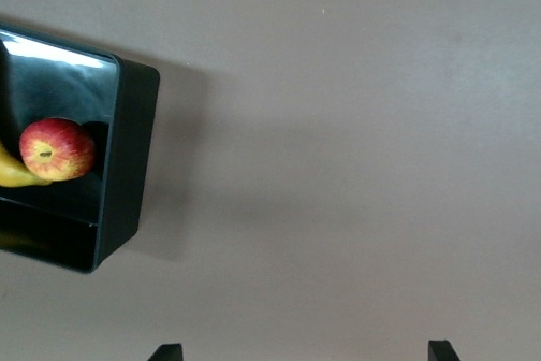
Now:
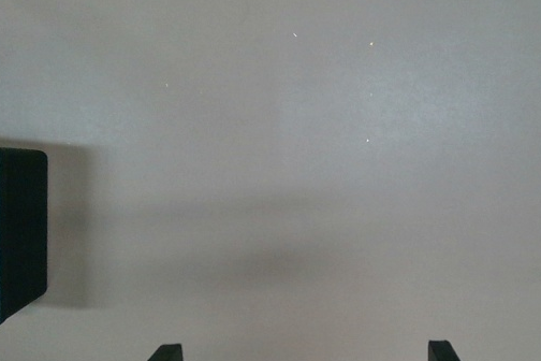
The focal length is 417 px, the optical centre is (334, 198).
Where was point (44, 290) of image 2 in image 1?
[135, 232]
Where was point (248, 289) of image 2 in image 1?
[368, 272]
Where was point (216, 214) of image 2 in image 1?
[350, 179]
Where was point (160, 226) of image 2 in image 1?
[280, 181]
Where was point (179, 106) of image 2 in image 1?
[332, 39]
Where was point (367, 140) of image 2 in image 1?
out of view
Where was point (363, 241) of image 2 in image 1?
[518, 243]
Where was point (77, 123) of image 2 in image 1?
[202, 38]
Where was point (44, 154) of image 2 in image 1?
[157, 72]
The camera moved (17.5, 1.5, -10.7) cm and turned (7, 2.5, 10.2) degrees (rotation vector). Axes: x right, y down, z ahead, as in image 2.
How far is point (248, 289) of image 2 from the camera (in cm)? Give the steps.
Match in image 1: (368, 272)
Lens distortion: small
Without the rotation = (368, 272) rotated by (-7, -2.5, -10.2) degrees = (368, 320)
Shift in x = 368 - 248 = 120 px
Pixels from centre = 368 - 334 = 34 px
Depth = (focal length * move right - pixels from centre * move ahead) / shift = (417 * 17.5 - 34 * (-10.7)) / 120 = (7297.5 - (-363.8)) / 120 = 7661.3 / 120 = 63.8 cm
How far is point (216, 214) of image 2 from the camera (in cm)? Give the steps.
Match in image 1: (350, 179)
Lens distortion: small
Without the rotation = (350, 179) rotated by (-7, -2.5, -10.2) degrees = (333, 229)
Shift in x = 333 - 216 = 117 px
Pixels from centre = 333 - 334 = -1 px
Depth = (focal length * move right - pixels from centre * move ahead) / shift = (417 * 17.5 - (-1) * (-10.7)) / 117 = (7297.5 - 10.7) / 117 = 7286.8 / 117 = 62.3 cm
